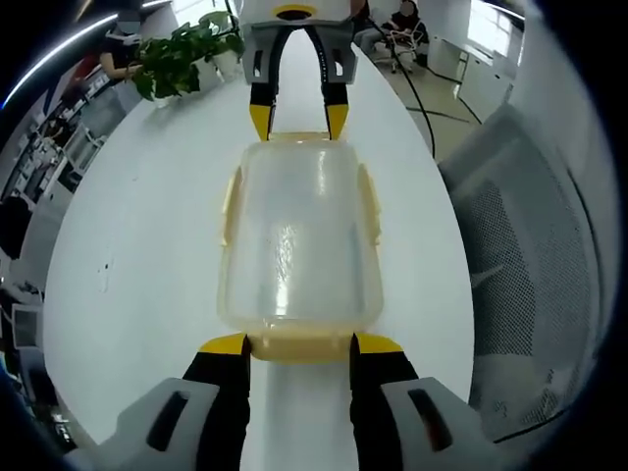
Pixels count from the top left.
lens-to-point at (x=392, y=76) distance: 78.2 inches
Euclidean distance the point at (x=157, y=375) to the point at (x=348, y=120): 20.2 inches
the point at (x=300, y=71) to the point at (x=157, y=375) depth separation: 11.7 inches
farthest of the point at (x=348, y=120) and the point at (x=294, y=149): the point at (x=348, y=120)
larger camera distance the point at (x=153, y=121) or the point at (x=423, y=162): the point at (x=153, y=121)
